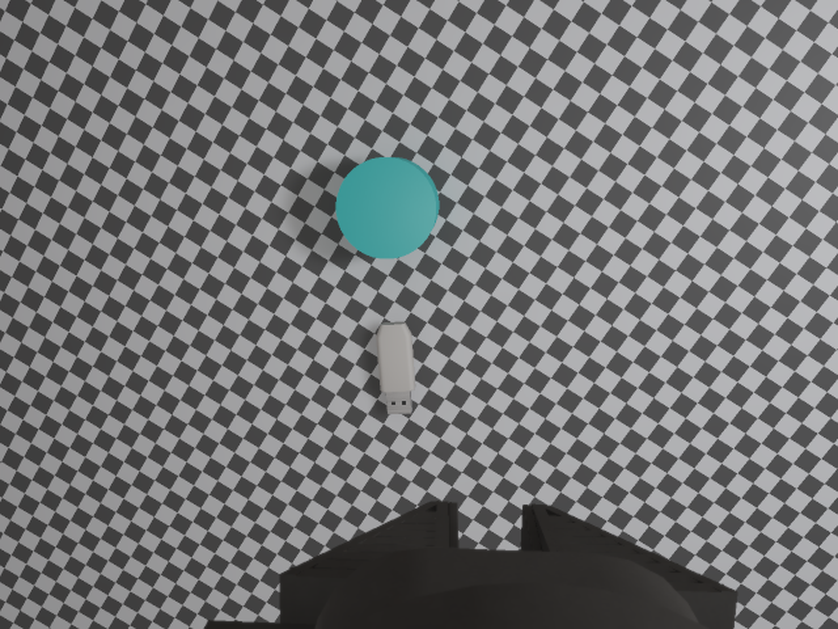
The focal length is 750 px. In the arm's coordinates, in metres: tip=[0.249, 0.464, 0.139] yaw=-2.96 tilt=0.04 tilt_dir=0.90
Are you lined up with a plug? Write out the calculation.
Plug: pixel (396, 366)
Where the gripper would land: (482, 324)
Gap right in the image ≈ -0.040 m
Gap up in the image ≈ -0.020 m
Image right, in the arm's axes = (cos(yaw), sin(yaw)) = (cos(-2.96), sin(-2.96)) = (-0.984, -0.181)
Image up, in the arm's axes = (-sin(yaw), cos(yaw)) = (0.181, -0.984)
Move = gap right * image right + gap up * image up = -0.040 * (-0.984, -0.181) + (-0.020) * (0.181, -0.984) = (0.036, 0.027) m
New position = tip + move = (0.249, 0.464) + (0.036, 0.027) = (0.285, 0.491) m
Length of the move = sqrt(0.036^2 + 0.027^2) = 0.045 m
Lined up (within 0.02 m)? 0.045 >= 0.02, so no
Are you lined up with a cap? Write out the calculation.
Cap: pixel (386, 207)
Where the gripper would land: (482, 324)
Gap right in the image ≈ -0.043 m
Gap up in the image ≈ 0.057 m
Image right, in the arm's axes = (cos(yaw), sin(yaw)) = (cos(-2.96), sin(-2.96)) = (-0.984, -0.181)
Image up, in the arm's axes = (-sin(yaw), cos(yaw)) = (0.181, -0.984)
Move = gap right * image right + gap up * image up = -0.043 * (-0.984, -0.181) + 0.057 * (0.181, -0.984) = (0.053, -0.048) m
New position = tip + move = (0.249, 0.464) + (0.053, -0.048) = (0.302, 0.416) m
Length of the move = sqrt(0.053^2 + (-0.048)^2) = 0.072 m
Lined up (within 0.02 m)? 0.072 >= 0.02, so no
